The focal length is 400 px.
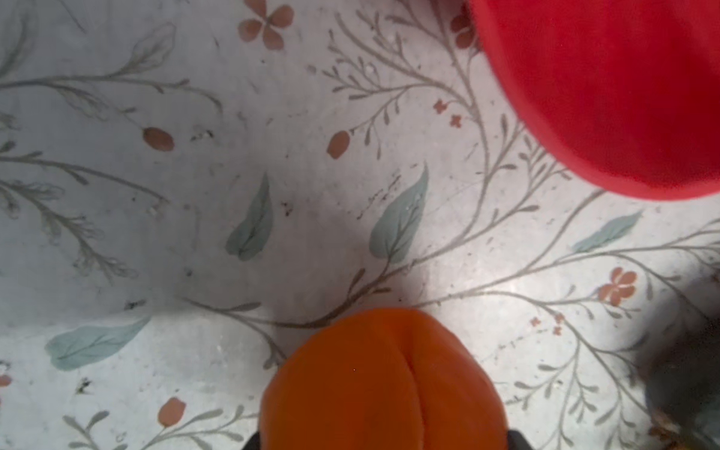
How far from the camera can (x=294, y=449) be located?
8.0cm

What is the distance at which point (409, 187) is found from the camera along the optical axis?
12.7 centimetres

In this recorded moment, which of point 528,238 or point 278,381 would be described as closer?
point 278,381

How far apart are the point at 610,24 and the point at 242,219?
11.4 cm

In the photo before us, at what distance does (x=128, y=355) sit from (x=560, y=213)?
5.83 inches

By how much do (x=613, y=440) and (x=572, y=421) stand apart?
25 millimetres

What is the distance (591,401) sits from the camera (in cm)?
16.0

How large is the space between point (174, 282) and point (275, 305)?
3.1cm

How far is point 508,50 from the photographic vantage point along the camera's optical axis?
71mm

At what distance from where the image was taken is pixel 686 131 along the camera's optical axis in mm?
86

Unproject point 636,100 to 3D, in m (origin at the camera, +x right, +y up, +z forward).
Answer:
(0.065, 0.027, 0.090)

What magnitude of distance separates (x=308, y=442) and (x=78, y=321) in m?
0.09

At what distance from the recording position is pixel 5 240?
0.389 feet

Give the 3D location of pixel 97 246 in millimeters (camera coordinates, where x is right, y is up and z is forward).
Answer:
(-75, -6, 122)

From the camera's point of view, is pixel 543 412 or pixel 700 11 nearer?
pixel 700 11

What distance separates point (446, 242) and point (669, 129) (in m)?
0.07

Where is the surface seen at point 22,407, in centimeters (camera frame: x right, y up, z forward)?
(-10.5, -5.3, 13.3)

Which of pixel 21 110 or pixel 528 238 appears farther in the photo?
pixel 528 238

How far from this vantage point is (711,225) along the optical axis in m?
0.14

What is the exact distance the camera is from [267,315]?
13.4cm

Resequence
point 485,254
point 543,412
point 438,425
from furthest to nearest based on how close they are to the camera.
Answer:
point 543,412 > point 485,254 > point 438,425

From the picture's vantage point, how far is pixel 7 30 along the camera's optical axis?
0.10 meters

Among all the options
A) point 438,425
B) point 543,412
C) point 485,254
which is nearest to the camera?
point 438,425
